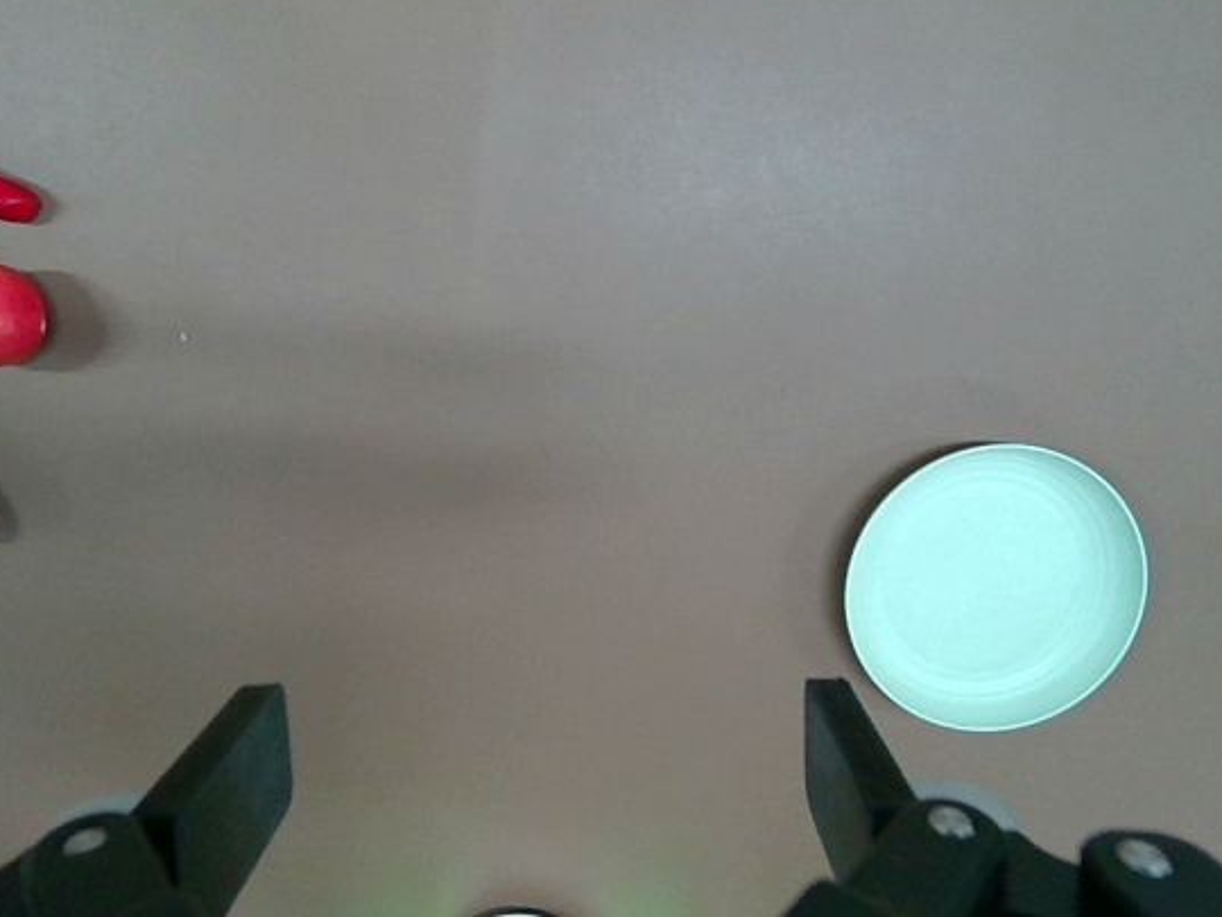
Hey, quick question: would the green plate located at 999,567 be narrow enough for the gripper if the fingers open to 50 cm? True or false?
True
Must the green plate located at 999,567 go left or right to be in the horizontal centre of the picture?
Left
